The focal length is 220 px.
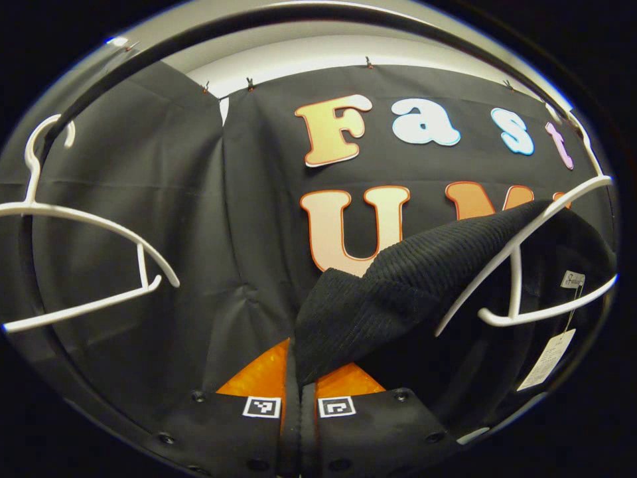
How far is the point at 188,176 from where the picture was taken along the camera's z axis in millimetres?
653

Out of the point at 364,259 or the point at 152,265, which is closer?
the point at 152,265

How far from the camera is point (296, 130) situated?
729 mm

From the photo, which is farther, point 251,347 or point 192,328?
point 251,347

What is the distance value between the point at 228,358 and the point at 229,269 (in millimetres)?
396

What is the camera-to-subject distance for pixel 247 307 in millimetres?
763

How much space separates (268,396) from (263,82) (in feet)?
4.006

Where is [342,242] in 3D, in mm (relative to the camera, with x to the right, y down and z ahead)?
(81, 14, 706)

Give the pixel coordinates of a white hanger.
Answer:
(516, 279)

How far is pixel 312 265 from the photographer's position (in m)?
0.771

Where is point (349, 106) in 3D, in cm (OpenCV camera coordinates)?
(13.0, -57.2, 65.9)

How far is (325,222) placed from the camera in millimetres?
725

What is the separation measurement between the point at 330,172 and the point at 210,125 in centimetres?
64.1

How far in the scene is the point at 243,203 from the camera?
816 millimetres

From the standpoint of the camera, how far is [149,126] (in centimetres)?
48.5

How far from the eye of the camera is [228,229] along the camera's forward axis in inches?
31.39

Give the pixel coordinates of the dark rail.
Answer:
(275,20)

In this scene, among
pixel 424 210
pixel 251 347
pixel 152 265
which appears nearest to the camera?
pixel 152 265

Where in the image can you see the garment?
(407, 279)

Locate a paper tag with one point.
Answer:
[547,358]

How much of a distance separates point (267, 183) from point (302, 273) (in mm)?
432
